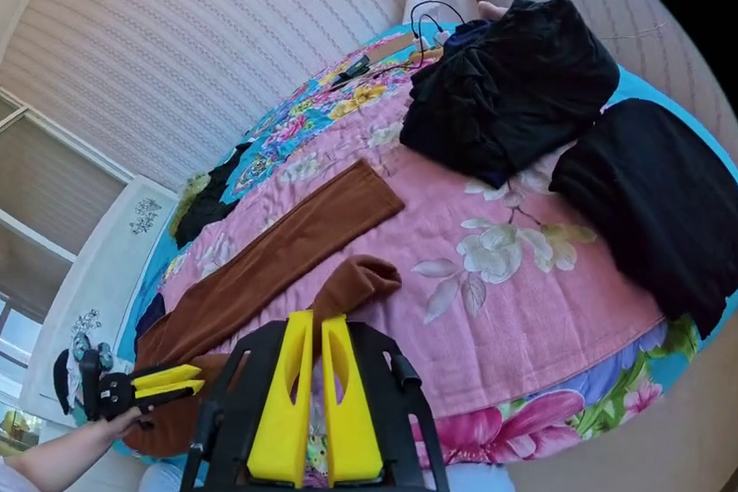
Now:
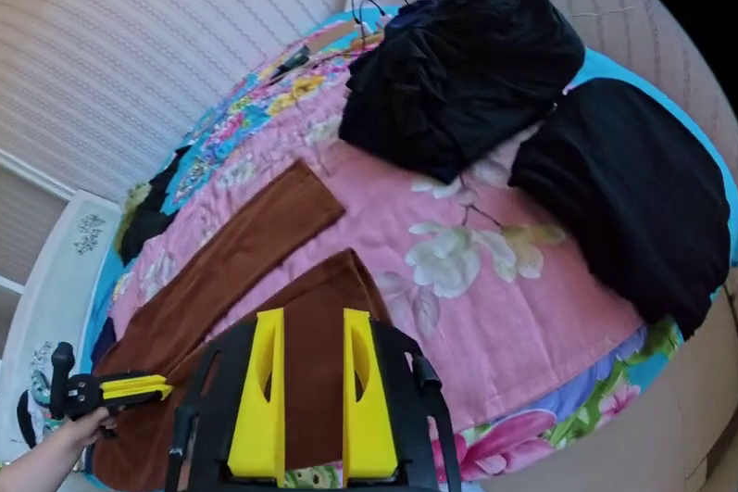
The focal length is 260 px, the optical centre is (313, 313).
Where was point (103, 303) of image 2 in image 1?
[153, 281]
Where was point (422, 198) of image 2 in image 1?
[474, 199]
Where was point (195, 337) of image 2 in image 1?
[250, 312]
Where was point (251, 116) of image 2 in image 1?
[313, 118]
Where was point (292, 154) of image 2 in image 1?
[355, 154]
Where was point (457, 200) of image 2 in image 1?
[505, 202]
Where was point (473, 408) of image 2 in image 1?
[511, 382]
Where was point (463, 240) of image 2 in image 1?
[509, 235]
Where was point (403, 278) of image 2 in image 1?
[454, 264]
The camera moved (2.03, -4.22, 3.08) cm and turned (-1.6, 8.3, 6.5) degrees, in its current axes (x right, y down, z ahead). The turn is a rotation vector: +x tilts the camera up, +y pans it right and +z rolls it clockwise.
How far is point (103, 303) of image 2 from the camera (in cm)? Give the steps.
In image 1: (153, 281)
Lens distortion: too large to triangulate
Depth ≈ 109.6 cm
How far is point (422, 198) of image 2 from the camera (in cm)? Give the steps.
In image 1: (474, 199)
Lens distortion: too large to triangulate
Depth ≈ 26.7 cm
